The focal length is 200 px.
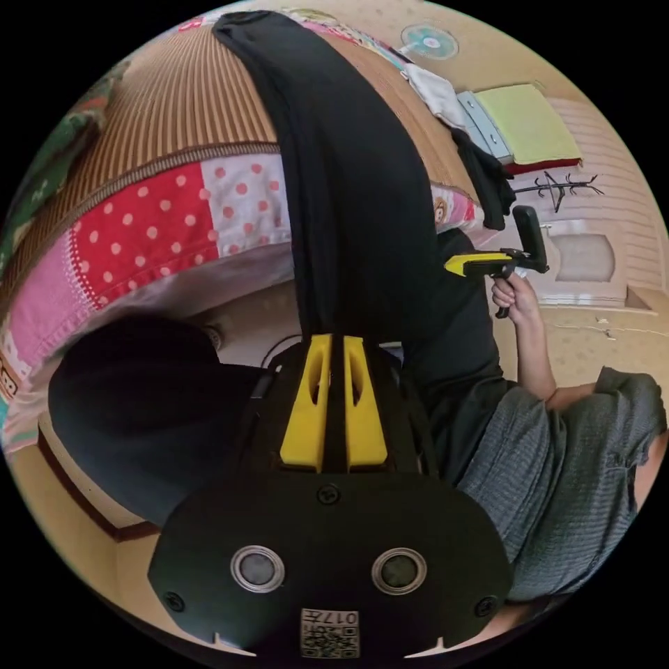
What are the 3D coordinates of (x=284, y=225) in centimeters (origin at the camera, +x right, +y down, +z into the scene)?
(-5.4, -11.9, 17.8)

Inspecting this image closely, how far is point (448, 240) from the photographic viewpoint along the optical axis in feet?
1.481

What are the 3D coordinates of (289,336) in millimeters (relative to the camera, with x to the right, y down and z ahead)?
(-215, -25, 874)

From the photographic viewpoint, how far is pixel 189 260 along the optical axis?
0.134 meters

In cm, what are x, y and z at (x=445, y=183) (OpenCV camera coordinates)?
(25.3, -36.8, 32.6)

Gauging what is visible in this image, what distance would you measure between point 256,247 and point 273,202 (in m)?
0.048

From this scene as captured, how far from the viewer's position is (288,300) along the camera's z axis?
84.7 cm

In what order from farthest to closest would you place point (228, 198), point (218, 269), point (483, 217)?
point (483, 217) → point (218, 269) → point (228, 198)

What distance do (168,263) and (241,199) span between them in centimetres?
8.2

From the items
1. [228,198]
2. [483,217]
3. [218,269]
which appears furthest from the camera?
[483,217]

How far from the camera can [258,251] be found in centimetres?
18.7

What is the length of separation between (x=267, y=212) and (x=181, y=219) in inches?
3.09

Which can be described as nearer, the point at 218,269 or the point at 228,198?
the point at 228,198

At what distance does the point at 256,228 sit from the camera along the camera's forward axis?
0.516ft

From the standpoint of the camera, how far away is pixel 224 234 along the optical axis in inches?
5.55

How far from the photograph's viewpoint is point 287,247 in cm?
21.0

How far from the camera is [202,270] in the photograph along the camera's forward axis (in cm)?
16.4

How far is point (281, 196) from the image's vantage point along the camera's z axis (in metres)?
0.155

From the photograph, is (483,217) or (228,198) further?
(483,217)

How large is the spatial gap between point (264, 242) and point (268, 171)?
0.070 metres

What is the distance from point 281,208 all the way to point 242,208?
41 millimetres

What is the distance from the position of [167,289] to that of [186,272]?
1.35 inches
